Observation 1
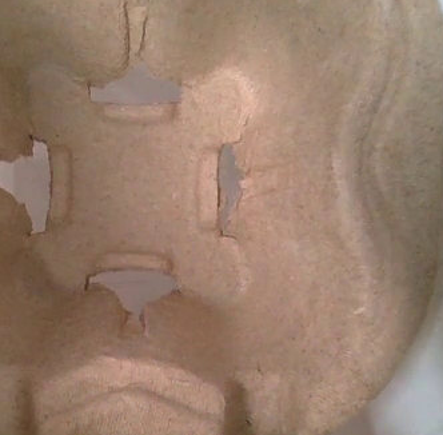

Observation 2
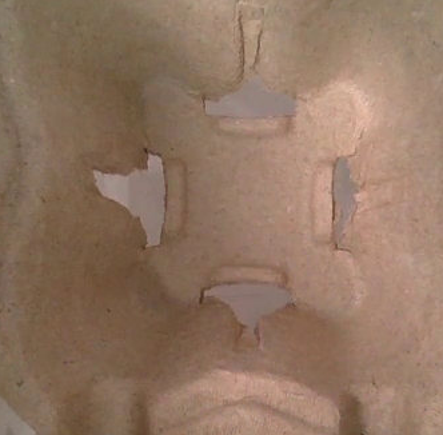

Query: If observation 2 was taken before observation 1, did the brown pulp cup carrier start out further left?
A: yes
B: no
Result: B: no
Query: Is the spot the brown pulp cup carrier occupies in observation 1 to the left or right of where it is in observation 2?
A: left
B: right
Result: A: left
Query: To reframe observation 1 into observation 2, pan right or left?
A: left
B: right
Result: A: left
